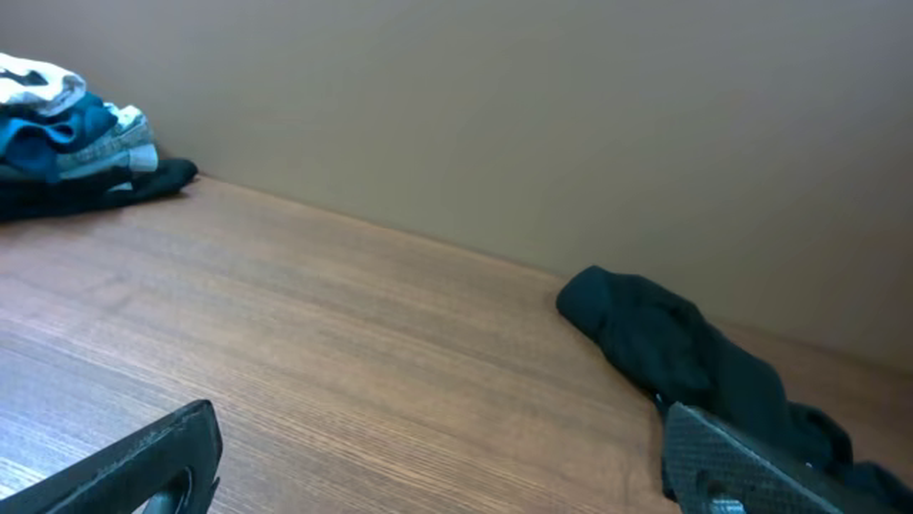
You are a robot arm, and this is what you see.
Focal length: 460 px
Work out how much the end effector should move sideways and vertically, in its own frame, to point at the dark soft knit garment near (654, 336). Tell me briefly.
Go 19.3cm right and 18.5cm down.
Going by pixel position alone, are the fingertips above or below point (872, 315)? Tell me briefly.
In the camera image, the fingertips are below point (872, 315).
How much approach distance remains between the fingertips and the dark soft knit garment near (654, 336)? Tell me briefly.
Approx. 30.3cm.
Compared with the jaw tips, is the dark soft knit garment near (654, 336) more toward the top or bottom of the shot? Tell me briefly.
The dark soft knit garment near (654, 336) is nearer the top of the shot than the jaw tips.
